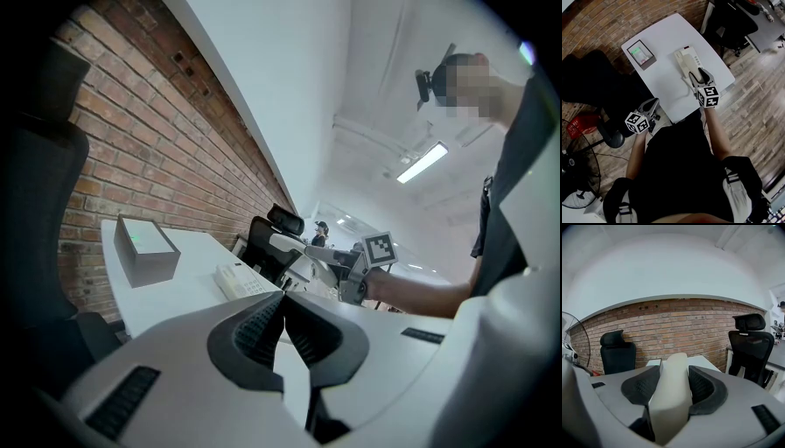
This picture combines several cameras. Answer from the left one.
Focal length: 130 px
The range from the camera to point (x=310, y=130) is 119 cm.
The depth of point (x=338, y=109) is 151 cm.
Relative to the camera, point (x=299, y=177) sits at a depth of 164 cm.
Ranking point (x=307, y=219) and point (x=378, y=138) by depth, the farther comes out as point (x=307, y=219).
